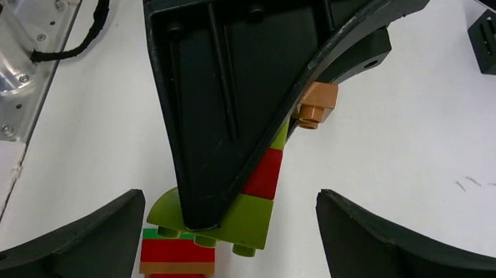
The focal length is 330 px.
the green lego brick at pixel (247,223) side-to-side offset: right: 0.7 cm
